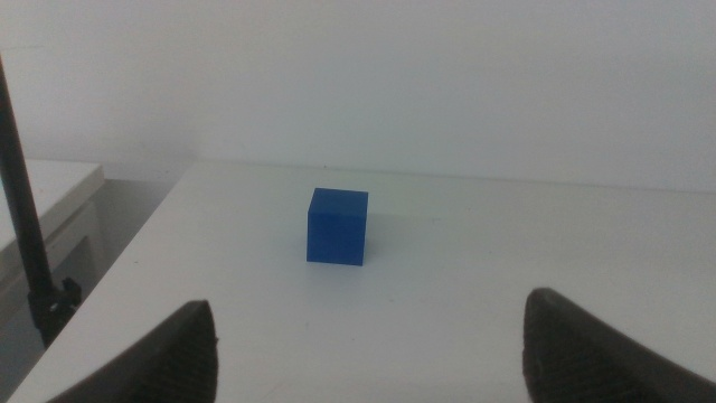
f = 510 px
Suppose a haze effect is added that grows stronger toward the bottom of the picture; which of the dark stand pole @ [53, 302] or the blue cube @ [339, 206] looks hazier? the dark stand pole
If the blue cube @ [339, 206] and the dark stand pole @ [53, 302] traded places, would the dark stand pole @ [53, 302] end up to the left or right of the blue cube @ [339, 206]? right
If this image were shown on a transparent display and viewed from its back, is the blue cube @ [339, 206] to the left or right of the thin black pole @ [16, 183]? left
